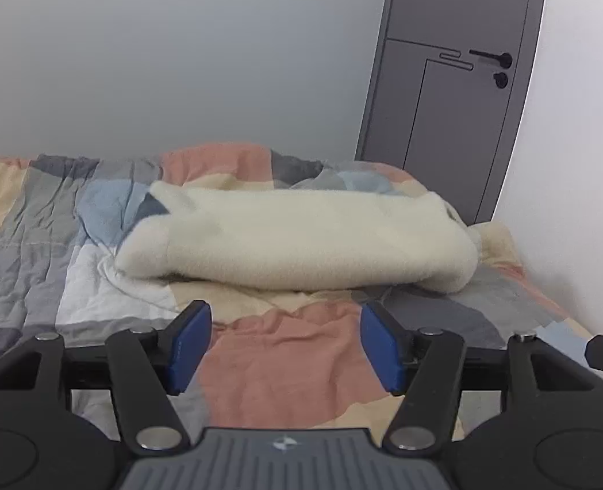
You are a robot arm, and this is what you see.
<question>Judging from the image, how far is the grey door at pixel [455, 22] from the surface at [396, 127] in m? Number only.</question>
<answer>0.62</answer>
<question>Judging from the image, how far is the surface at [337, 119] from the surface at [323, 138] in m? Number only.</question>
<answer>0.12</answer>
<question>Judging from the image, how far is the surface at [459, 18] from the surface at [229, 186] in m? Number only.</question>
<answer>1.19</answer>
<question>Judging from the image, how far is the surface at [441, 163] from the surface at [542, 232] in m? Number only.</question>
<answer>0.61</answer>
